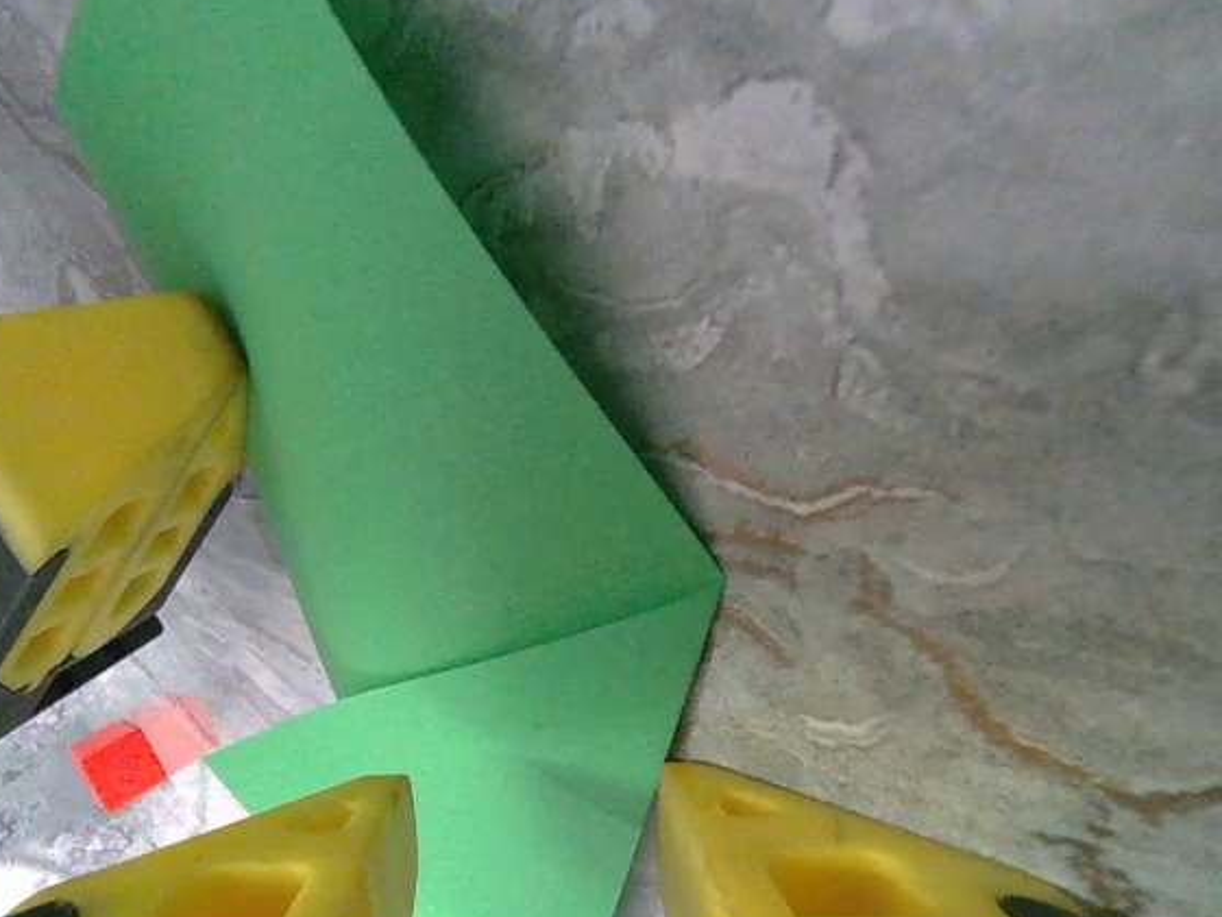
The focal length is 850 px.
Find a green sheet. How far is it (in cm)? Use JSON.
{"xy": [508, 595], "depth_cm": 9.8}
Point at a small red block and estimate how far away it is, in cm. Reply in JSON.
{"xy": [116, 761], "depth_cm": 41.2}
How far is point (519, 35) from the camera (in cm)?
6.7
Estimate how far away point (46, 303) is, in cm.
20.8
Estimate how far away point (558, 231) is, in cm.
7.3
